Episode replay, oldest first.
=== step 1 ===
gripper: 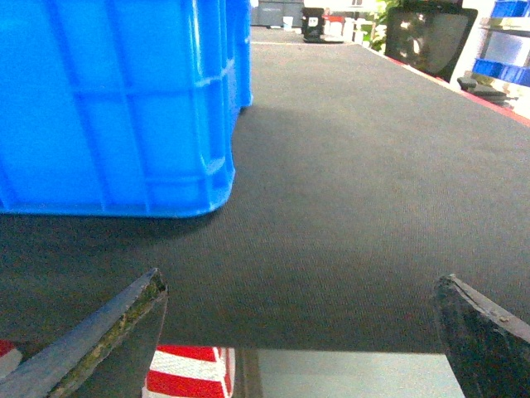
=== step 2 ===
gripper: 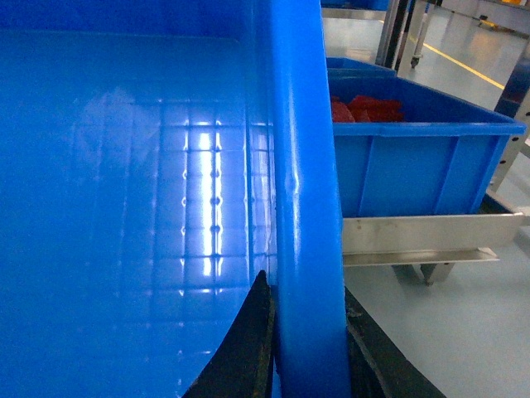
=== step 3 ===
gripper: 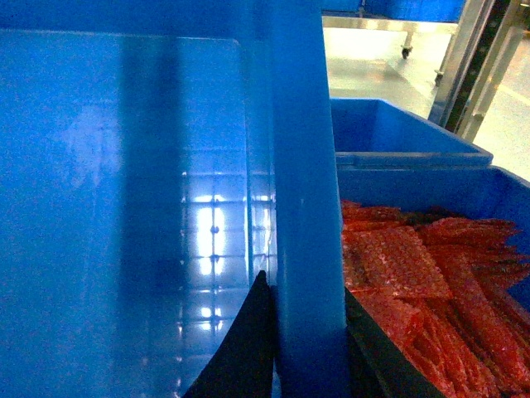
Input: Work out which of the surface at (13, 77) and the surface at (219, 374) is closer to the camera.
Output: the surface at (219, 374)
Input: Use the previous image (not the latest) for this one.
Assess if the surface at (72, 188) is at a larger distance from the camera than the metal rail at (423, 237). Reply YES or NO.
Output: NO
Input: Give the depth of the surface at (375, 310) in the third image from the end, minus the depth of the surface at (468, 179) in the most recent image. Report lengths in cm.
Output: -32.0 centimeters
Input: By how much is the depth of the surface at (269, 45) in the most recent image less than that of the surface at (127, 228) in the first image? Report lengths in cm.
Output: 13.4 centimeters
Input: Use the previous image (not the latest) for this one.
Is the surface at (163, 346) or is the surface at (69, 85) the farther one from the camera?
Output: the surface at (69, 85)
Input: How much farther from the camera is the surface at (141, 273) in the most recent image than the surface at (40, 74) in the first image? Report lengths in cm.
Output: 4.8 centimeters
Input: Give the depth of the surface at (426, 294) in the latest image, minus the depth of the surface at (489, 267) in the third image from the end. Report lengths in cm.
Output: 14.6 centimeters
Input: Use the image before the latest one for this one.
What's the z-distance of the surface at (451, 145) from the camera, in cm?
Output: 52.6 centimeters
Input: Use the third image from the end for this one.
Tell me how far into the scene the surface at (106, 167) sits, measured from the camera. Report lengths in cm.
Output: 20.9 centimeters
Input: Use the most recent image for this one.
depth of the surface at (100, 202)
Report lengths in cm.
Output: 23.3 centimeters
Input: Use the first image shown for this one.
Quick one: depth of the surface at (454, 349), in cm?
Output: 8.8 centimeters
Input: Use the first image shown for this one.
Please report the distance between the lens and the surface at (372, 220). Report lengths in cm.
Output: 24.5 centimeters
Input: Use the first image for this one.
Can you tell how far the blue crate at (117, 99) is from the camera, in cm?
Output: 18.3 centimeters
